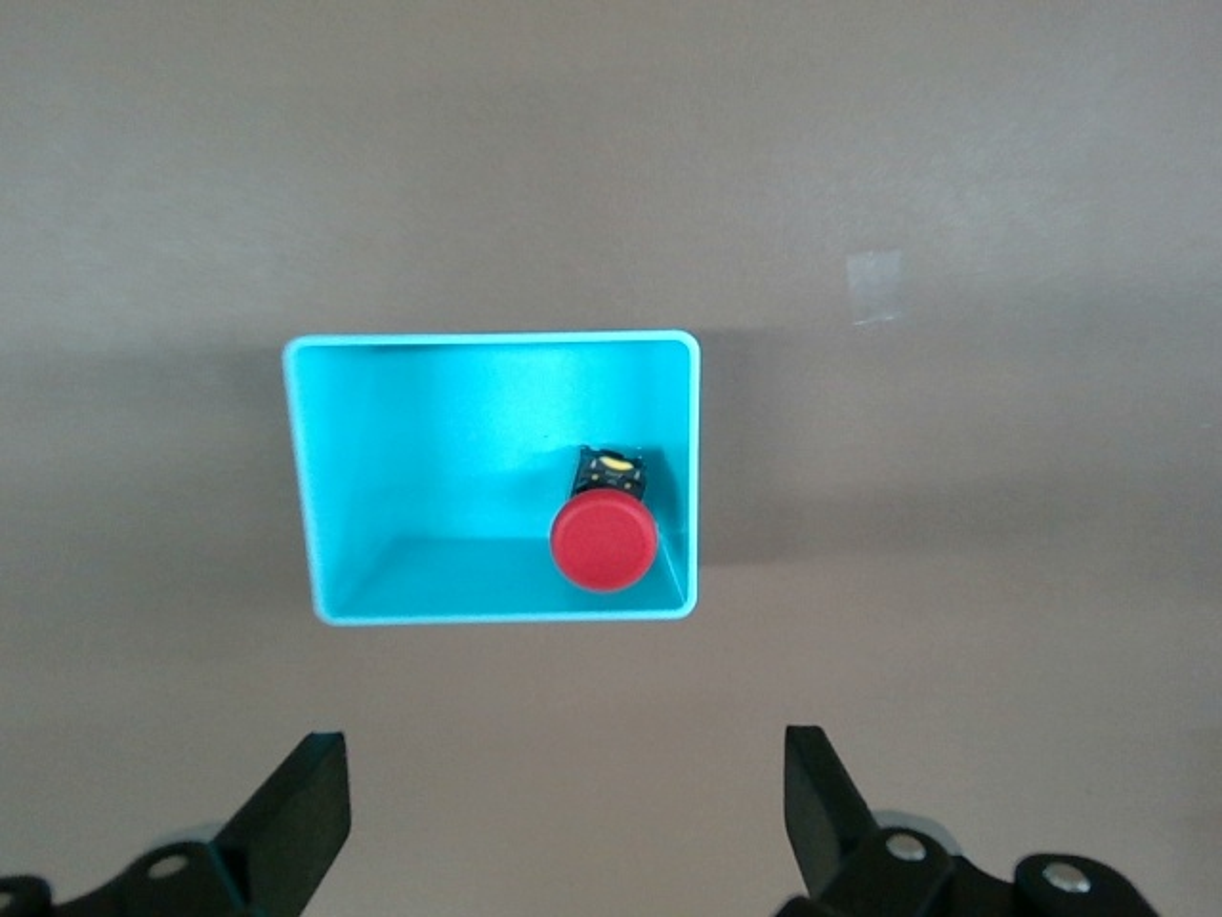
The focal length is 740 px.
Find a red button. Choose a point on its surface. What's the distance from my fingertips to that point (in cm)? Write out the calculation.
Where the fingertips would meet: at (570, 746), depth ≈ 16.4 cm
Red button: at (604, 533), depth ≈ 26.2 cm
Forward = object depth - fingertip depth = 26.2 - 16.4 = 9.8 cm
Right of the fingertips ≈ 0.6 cm
Down from the fingertips ≈ -3.9 cm
Distance = sqrt(forward^2 + right^2 + down^2) = sqrt(9.8^2 + 0.6^2 + (-3.9)^2) = 10.6 cm
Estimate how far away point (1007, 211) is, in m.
0.313
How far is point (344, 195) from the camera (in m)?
0.304
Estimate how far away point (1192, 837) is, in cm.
39.5
